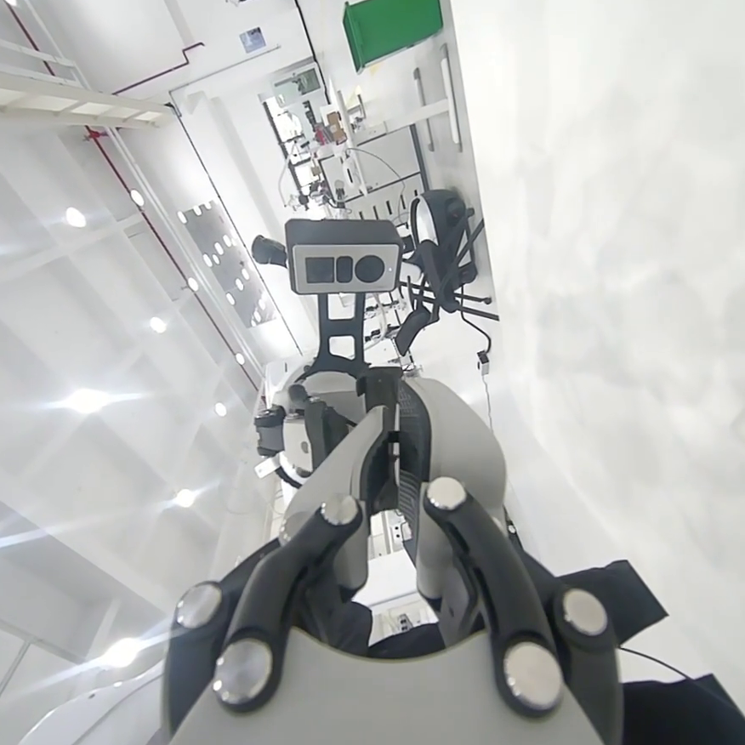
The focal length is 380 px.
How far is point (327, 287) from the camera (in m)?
0.23
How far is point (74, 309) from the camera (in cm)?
485.1
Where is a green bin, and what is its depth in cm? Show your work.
Pixel: (387, 22)
Endpoints: (347, 38), (440, 10)
Size in the image = sqrt((440 - 347)^2 + (38 - 10)^2) = 97 px
Physical size: about 47.8 cm
Distance = focal length * physical size / size in the image = 380 * 47.8 / 97 = 187.3 cm
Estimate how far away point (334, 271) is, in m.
0.22
